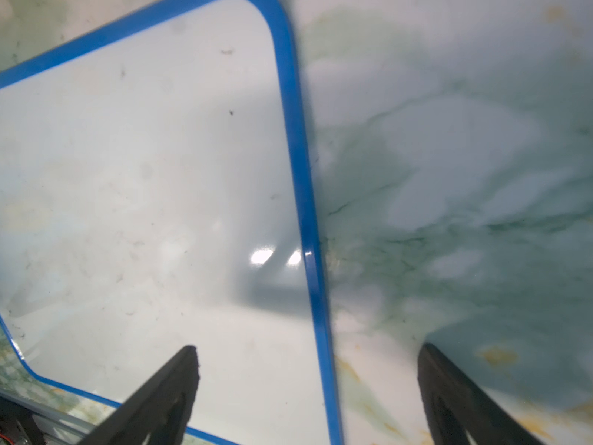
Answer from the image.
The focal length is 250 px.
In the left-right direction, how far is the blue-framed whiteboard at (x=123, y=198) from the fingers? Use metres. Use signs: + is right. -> -0.087
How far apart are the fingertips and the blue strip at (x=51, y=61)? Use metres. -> 0.163
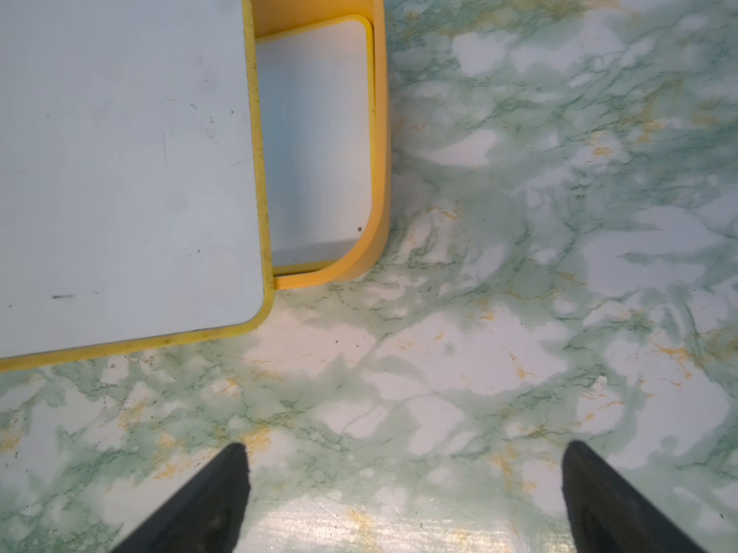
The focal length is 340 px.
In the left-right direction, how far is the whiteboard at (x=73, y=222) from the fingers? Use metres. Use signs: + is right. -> -0.169
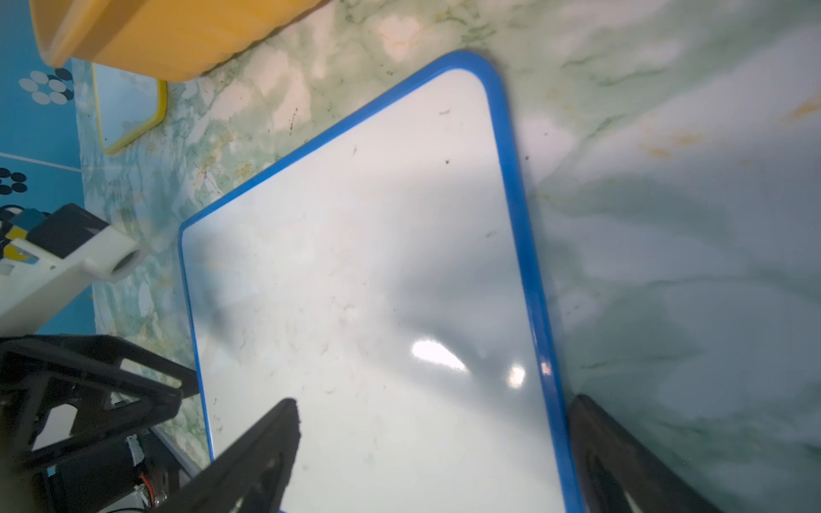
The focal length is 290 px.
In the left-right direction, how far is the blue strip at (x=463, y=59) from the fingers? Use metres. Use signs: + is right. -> 0.014
